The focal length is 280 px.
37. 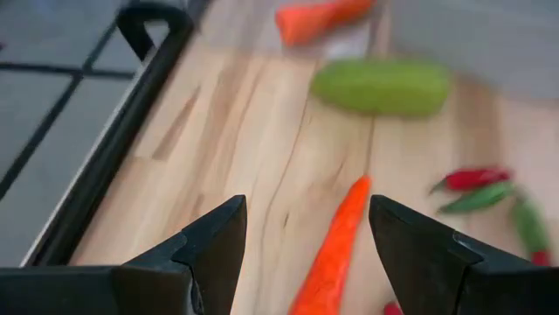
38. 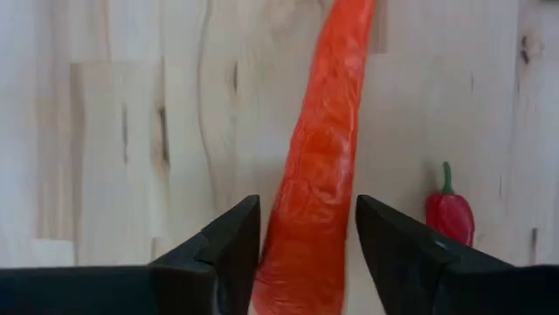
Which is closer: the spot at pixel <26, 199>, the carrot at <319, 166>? the carrot at <319, 166>
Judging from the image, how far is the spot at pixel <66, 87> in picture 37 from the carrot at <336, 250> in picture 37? 196.8 centimetres
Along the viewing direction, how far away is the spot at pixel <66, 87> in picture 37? 161.4 centimetres
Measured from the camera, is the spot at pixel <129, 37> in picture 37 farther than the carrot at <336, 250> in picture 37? yes
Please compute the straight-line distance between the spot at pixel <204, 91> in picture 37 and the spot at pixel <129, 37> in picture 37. 15.7 centimetres
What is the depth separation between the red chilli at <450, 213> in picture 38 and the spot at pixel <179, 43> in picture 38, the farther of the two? 2.1 centimetres
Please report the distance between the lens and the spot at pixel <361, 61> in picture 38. 9.6 centimetres
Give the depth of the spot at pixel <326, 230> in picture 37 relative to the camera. 23.3 centimetres
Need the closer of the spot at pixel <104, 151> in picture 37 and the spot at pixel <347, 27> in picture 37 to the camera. the spot at pixel <104, 151> in picture 37
